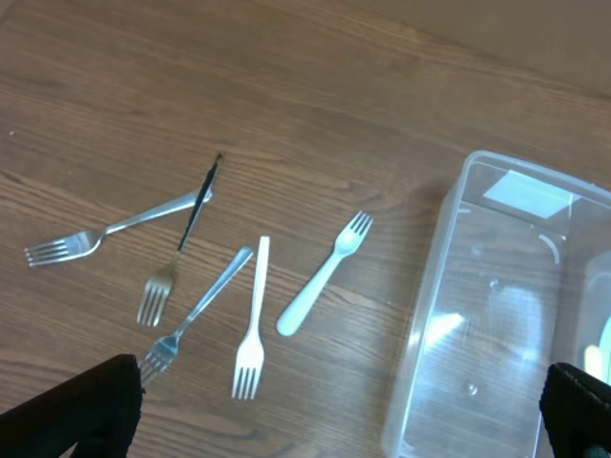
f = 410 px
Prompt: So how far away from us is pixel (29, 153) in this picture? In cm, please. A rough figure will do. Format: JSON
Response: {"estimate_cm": 49}

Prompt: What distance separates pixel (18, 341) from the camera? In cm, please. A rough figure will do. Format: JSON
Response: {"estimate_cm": 43}

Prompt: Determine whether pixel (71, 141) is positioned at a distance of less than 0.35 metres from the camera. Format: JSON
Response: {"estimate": false}

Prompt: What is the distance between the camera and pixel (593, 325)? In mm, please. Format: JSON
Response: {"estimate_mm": 440}

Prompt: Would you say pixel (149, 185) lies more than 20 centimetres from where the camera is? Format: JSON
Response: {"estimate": true}

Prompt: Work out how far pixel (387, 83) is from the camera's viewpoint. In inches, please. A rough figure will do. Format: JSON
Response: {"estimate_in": 21}

